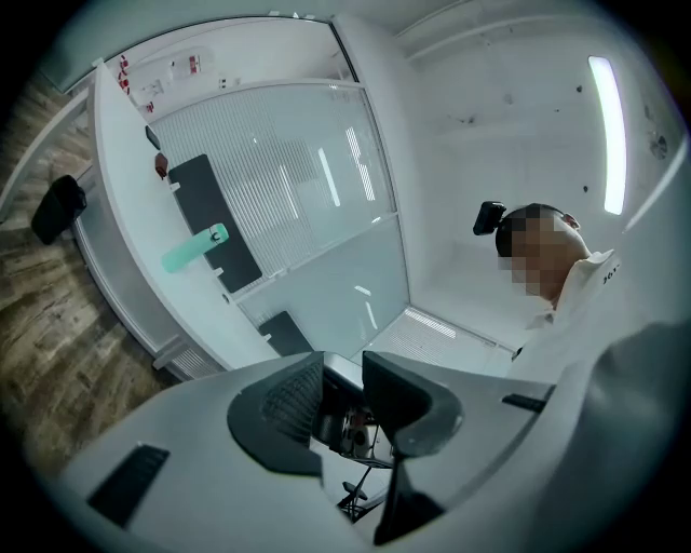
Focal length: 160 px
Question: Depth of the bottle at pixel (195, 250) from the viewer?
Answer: Approx. 0.39 metres.

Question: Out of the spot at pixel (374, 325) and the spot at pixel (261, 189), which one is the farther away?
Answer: The spot at pixel (374, 325).

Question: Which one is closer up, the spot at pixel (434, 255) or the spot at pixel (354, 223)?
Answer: The spot at pixel (354, 223).

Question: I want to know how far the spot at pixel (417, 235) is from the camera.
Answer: Approx. 1.82 metres.

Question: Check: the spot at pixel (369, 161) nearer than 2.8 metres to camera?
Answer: Yep.

